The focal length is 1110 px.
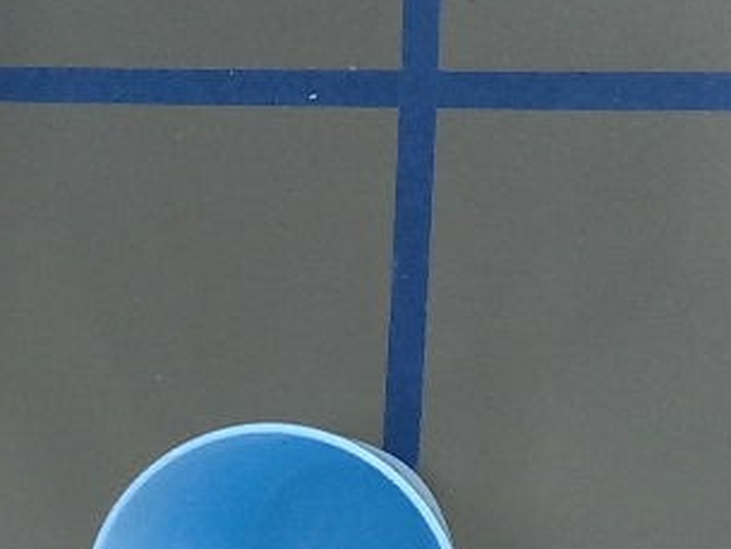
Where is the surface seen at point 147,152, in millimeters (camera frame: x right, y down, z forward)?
(-61, -34, 310)

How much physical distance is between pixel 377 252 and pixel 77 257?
8.5 cm

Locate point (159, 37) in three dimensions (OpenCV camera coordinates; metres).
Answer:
(-0.057, -0.066, 0.311)

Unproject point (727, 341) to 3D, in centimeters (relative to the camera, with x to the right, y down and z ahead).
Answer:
(9.3, 1.7, 28.4)

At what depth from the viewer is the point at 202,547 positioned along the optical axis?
10.49 inches

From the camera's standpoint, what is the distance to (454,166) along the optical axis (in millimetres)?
297

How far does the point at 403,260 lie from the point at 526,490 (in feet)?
0.23

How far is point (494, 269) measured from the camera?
11.56 inches

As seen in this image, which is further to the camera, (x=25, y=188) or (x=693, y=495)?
(x=25, y=188)

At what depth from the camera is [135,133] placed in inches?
12.23

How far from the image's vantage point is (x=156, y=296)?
0.31 m

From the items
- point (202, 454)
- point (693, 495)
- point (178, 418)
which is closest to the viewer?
point (202, 454)

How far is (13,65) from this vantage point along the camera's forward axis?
0.32 m

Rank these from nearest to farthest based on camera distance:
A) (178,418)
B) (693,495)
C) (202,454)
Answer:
(202,454) → (693,495) → (178,418)

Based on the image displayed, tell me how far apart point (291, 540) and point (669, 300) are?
119mm

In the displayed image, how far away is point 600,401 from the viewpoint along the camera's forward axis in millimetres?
288

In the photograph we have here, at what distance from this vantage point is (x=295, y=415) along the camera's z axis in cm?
29.9

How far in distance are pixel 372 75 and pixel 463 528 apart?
4.88 inches

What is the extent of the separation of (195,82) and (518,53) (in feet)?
0.29

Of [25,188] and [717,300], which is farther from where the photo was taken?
[25,188]

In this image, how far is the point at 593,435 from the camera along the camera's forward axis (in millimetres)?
287

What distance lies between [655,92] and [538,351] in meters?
0.07

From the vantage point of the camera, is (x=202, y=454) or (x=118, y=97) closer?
(x=202, y=454)
